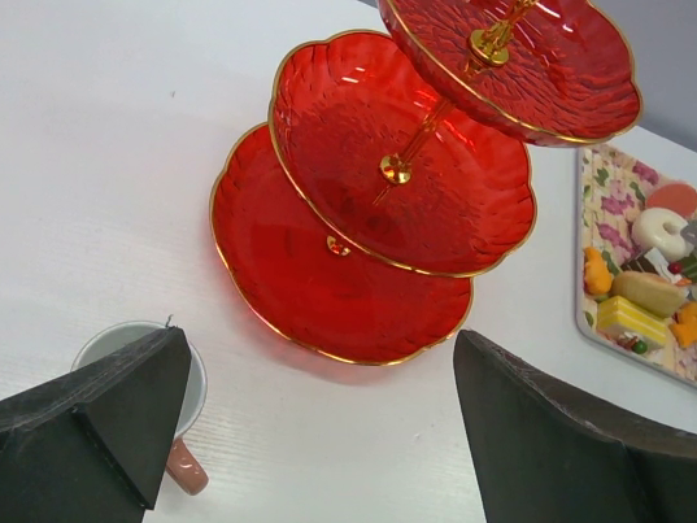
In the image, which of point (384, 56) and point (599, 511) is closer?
point (599, 511)

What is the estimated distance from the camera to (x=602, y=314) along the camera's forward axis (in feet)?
1.737

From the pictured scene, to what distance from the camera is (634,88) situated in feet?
0.883

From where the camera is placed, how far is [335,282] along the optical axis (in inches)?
16.86

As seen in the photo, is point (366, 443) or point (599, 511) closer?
point (599, 511)

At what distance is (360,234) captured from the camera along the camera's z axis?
296 mm

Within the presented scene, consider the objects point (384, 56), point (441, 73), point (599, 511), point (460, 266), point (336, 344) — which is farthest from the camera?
point (336, 344)

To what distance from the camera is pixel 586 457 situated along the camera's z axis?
71 mm

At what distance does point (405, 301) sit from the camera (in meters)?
0.440

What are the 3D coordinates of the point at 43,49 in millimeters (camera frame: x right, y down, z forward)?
(-259, -180, 428)

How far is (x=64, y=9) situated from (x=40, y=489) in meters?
0.506

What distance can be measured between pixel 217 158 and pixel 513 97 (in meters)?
0.274

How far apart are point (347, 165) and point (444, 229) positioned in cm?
7.8

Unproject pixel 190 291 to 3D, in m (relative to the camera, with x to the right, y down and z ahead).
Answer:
(-0.121, 0.023, 0.385)

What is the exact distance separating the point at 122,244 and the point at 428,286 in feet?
0.836

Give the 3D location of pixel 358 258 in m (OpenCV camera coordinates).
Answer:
(0.009, -0.002, 0.447)

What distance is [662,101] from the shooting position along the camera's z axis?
742mm

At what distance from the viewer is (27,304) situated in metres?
0.337

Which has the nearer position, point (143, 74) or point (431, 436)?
point (431, 436)

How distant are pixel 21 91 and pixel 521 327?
48.5 cm

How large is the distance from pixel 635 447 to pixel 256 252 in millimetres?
354

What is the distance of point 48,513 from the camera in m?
0.075

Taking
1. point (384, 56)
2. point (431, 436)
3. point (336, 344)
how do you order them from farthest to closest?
1. point (431, 436)
2. point (336, 344)
3. point (384, 56)
